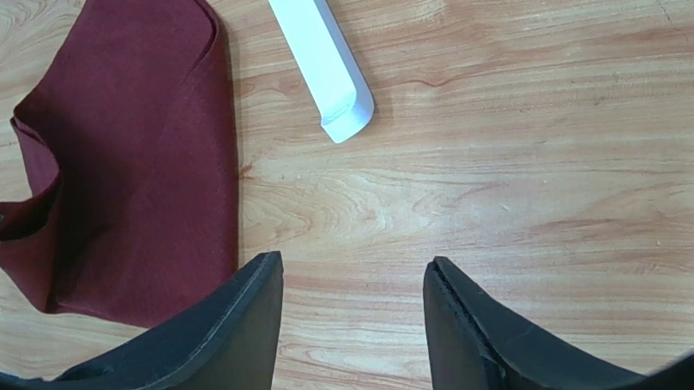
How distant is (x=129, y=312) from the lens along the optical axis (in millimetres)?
485

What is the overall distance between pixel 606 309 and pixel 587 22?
0.148m

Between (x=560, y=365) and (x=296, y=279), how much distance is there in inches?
12.80

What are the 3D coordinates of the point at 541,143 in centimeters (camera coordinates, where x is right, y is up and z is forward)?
(10.5, 2.8, 29.5)

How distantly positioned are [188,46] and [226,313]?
0.376 meters

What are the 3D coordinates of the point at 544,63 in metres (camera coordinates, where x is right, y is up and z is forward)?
(0.105, 0.070, 0.293)

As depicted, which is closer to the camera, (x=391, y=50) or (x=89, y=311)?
(x=391, y=50)

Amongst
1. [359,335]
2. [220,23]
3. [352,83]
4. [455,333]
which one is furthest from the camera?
[220,23]

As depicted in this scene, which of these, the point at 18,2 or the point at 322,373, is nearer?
the point at 322,373

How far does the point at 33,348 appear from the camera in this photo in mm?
576

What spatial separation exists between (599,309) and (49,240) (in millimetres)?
457

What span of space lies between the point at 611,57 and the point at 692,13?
3.9 cm

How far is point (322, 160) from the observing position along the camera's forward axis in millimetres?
372

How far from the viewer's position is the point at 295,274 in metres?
0.388

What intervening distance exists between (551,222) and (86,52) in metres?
0.429

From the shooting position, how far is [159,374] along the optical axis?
6.8 cm

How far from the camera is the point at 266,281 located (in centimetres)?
12.1

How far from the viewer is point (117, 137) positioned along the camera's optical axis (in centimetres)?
48.6

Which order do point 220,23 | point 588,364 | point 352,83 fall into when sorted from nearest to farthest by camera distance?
point 588,364, point 352,83, point 220,23

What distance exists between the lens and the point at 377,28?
346mm

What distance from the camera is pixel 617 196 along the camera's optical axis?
0.907 feet

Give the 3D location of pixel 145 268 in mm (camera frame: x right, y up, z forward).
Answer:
(-171, -63, 471)

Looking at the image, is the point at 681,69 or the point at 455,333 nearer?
the point at 455,333
